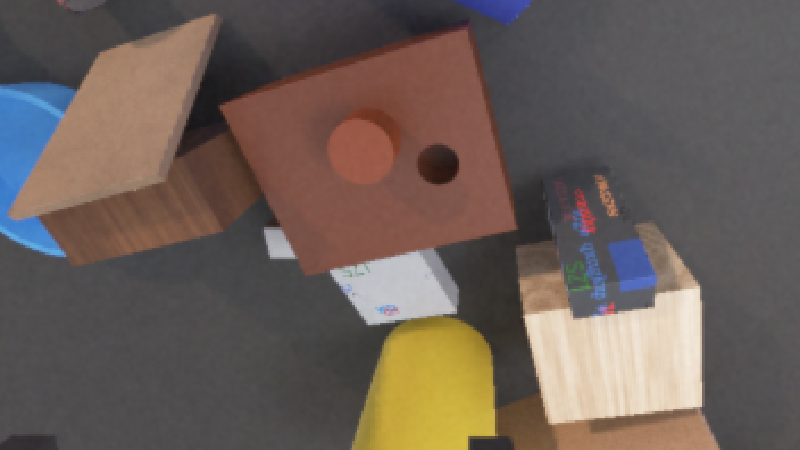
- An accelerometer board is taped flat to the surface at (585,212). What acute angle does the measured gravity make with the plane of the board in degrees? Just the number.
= 18
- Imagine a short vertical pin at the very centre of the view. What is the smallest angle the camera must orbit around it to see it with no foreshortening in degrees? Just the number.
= 61
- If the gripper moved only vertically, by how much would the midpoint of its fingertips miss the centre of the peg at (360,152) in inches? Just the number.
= 1.0
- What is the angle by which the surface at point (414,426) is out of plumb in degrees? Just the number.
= 0
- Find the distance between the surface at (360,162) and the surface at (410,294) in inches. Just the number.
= 5.5
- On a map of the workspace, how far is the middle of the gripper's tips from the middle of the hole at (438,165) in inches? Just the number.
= 0.9
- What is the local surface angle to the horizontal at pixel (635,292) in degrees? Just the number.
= 17
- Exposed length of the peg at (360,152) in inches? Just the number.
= 0.9
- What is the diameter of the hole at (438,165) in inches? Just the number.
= 0.8
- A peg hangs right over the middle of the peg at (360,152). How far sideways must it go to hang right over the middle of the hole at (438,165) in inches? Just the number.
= 1.4
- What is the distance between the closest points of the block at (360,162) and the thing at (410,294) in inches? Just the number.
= 0.5
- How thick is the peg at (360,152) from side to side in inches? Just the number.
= 1.2
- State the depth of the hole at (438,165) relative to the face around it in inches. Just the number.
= 1.0
